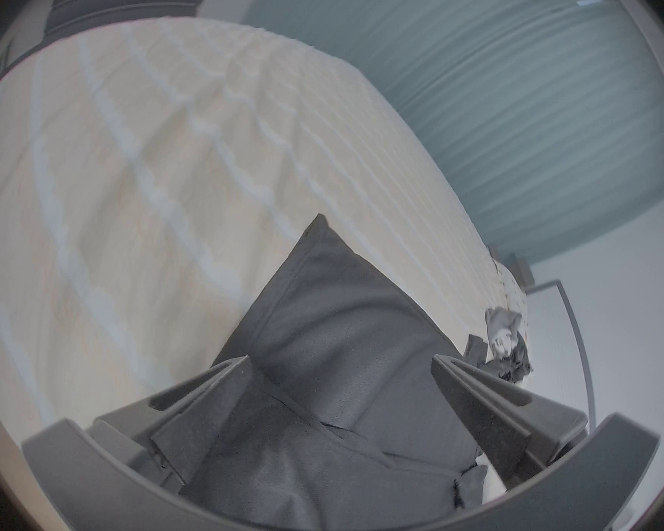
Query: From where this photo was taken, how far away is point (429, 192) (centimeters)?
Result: 56.9 cm.
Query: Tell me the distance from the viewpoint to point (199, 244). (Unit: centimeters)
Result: 12.7 cm.
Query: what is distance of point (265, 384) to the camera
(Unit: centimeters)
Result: 12.0 cm.
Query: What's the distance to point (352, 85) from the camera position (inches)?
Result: 21.7 in.
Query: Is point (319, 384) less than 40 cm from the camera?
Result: Yes.
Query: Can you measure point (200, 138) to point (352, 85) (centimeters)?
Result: 68.8 cm.
